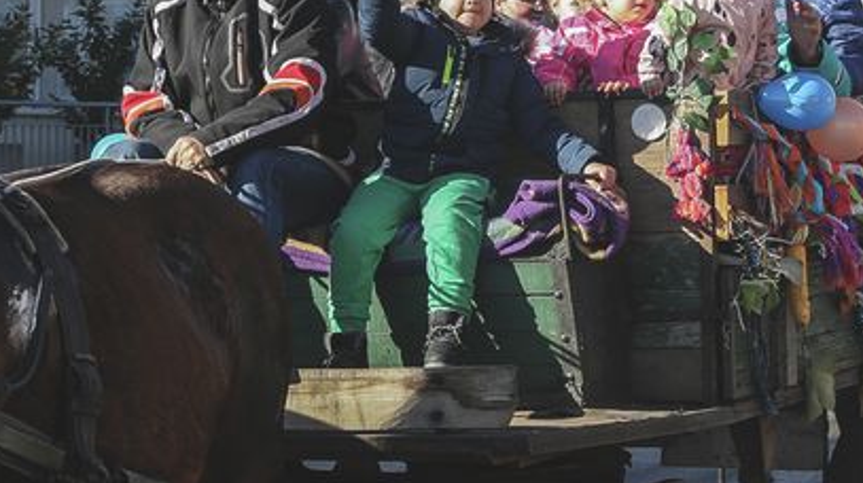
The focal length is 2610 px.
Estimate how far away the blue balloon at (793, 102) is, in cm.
773.4
